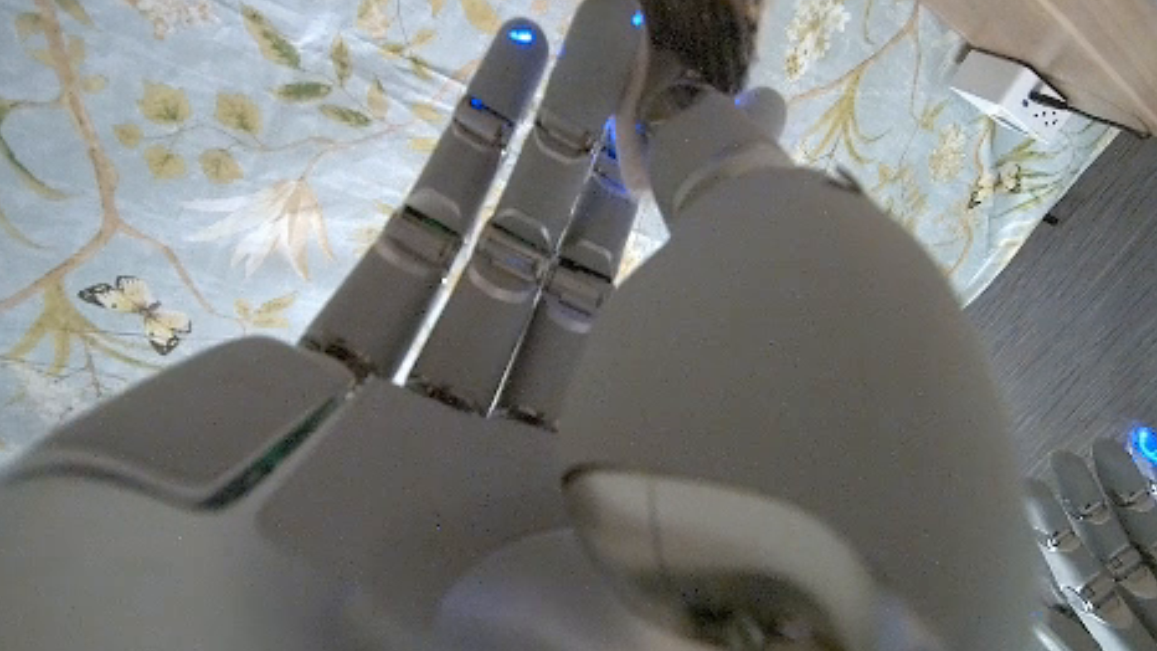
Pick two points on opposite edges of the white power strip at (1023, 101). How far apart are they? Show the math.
Real size ≈ 15.9 cm
Endpoints: (961, 60), (1064, 129)
Size in pixels = √((1064 − 961)² + (129 − 60)²) = 124 px
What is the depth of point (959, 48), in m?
0.665
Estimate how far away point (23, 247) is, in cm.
44.1
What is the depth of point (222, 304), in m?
0.517
